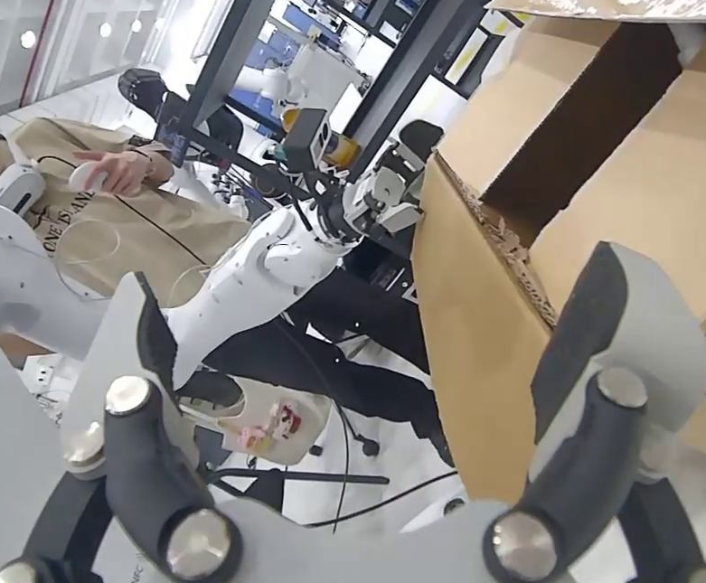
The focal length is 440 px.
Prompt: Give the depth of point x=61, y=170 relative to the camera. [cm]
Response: approximately 94.4 cm

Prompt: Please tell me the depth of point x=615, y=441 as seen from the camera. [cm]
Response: approximately 6.7 cm

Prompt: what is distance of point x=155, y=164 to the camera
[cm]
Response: approximately 101.0 cm

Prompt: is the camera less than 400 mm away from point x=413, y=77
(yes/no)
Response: no

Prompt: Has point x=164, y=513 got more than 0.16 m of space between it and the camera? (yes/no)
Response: no

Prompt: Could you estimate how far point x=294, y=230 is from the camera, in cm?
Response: approximately 55.5 cm

